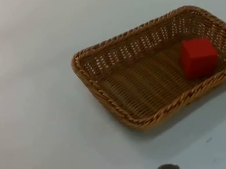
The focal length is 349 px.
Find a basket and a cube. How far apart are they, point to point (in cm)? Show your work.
Basket: at (113, 81), depth ≈ 63.0 cm
Cube: at (198, 57), depth ≈ 60.2 cm
Gap in the image plane ≈ 15.6 cm
Depth gap = 63.0 − 60.2 = 2.8 cm
Total distance = √(gap in the image plane² + depth gap²) = √(15.6² + 2.8²) = 15.8 cm
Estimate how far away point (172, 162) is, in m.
0.527
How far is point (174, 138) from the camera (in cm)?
56.0
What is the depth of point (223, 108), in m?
0.611
